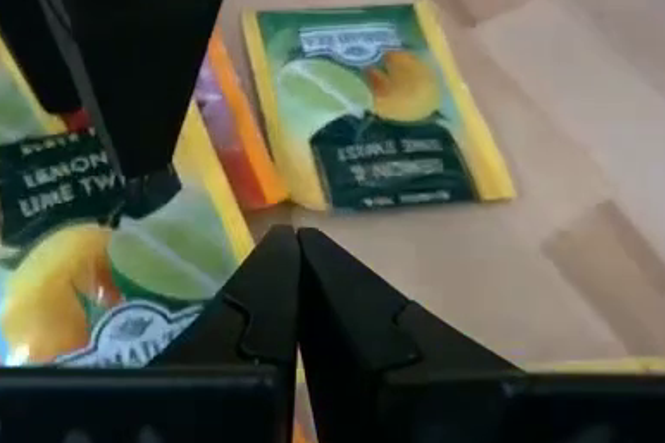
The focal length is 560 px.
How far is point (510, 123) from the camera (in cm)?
17.3
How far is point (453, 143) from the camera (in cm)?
16.0
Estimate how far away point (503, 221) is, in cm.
15.3
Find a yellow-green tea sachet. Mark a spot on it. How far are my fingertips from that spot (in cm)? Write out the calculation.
Where the fingertips would meet: pixel (305, 257), depth ~ 11.0 cm
Yellow-green tea sachet: pixel (381, 143), depth ~ 15.6 cm
Ahead = object depth - fingertip depth = 15.6 - 11.0 = 4.6 cm
Right of the fingertips ~ 2.6 cm
Down from the fingertips ~ -2.4 cm
Total distance = sqrt(ahead**2 + right**2 + down**2) = sqrt(4.6**2 + 2.6**2 + (-2.4)**2) = 5.8 cm
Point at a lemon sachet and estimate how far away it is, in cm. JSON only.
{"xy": [90, 257], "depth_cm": 12.4}
